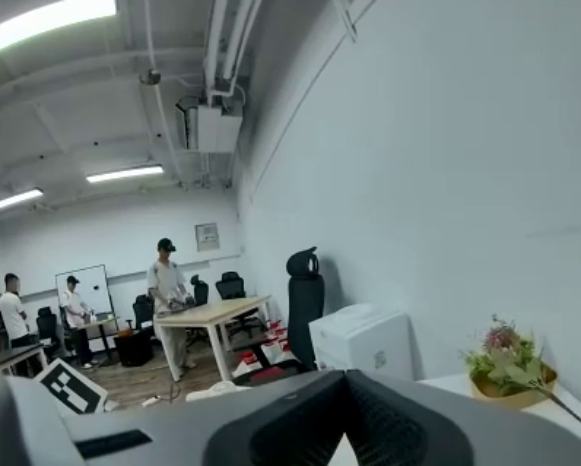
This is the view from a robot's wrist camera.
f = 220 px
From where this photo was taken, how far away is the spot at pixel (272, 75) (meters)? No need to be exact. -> Roughly 2.12 meters.
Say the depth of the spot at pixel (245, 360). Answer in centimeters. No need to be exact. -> Roughly 148 centimeters.
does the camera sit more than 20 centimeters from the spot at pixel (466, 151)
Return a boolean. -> True
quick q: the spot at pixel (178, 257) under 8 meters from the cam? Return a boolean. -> True
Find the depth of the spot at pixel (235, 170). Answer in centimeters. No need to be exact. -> Roughly 448 centimeters.
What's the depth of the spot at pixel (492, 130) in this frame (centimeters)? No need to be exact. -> Roughly 39 centimeters.
